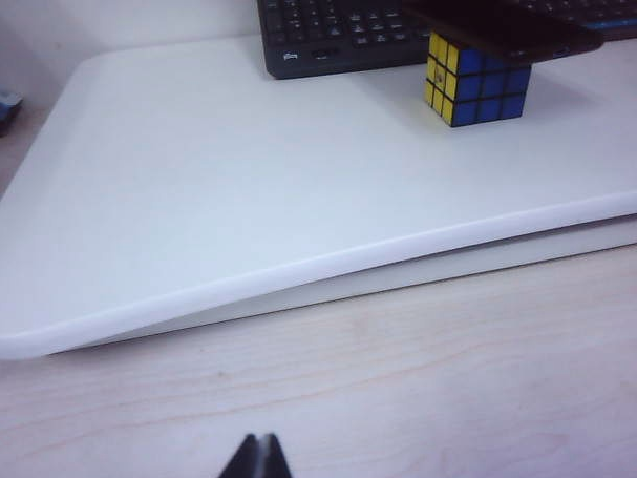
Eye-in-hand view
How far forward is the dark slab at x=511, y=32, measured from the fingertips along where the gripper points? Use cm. Approximately 26.3 cm.
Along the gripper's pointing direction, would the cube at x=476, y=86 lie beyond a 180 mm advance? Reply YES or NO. YES
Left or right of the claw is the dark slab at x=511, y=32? Right, I think.
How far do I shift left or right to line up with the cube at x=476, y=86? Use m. For the cube at x=476, y=86: 0.123 m to the right.
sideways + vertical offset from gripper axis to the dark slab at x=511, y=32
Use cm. The in-plane displacement from the gripper axis to the dark slab at x=511, y=32 amounts to 13.2 cm to the right and 5.5 cm up.
